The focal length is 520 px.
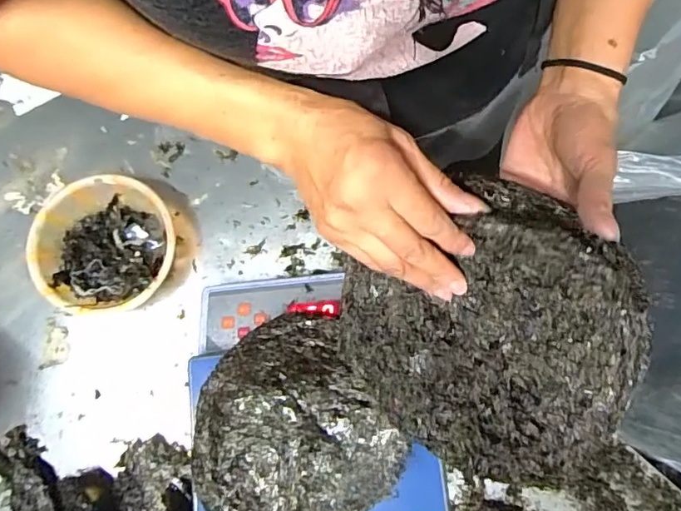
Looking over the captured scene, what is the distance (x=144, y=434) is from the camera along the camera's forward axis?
2.330ft

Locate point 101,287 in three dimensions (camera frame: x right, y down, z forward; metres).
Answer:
(-0.310, 0.041, 0.700)

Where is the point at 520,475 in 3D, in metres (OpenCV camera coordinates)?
(0.120, 0.145, 0.335)

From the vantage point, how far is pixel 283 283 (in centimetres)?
68.7

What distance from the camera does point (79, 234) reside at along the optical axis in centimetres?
74.1

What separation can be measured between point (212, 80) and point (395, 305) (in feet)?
0.64

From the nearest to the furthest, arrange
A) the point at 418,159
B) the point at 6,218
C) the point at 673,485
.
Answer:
1. the point at 418,159
2. the point at 673,485
3. the point at 6,218

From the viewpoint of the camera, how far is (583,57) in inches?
13.83

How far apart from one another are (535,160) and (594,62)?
0.08 m

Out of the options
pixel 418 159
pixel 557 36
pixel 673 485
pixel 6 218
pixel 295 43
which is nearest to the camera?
pixel 295 43

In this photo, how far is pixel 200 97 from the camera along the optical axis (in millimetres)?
335

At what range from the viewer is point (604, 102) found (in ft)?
1.14

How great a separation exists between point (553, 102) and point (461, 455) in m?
0.26

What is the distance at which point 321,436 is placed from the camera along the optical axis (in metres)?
0.50

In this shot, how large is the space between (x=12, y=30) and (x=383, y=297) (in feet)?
0.95

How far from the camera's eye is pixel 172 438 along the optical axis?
0.71 m

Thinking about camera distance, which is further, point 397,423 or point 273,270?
point 273,270

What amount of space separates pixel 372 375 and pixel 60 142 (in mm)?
641

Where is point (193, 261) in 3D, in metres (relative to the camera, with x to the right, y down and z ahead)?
(-0.205, 0.008, 0.748)

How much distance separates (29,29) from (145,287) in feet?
1.39

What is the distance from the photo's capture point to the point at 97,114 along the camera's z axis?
79.2 cm

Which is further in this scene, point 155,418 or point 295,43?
point 155,418

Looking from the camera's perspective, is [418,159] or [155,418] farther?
[155,418]
